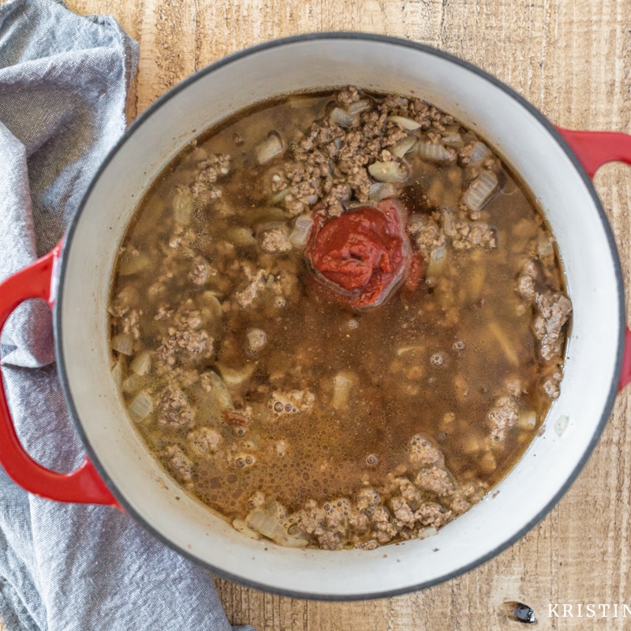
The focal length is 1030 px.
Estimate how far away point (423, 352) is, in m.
0.522
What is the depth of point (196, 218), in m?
0.519
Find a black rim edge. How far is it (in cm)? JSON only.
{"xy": [162, 102], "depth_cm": 46.8}
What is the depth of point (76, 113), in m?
0.542
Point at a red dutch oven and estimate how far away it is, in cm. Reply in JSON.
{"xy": [511, 141], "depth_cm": 50.7}
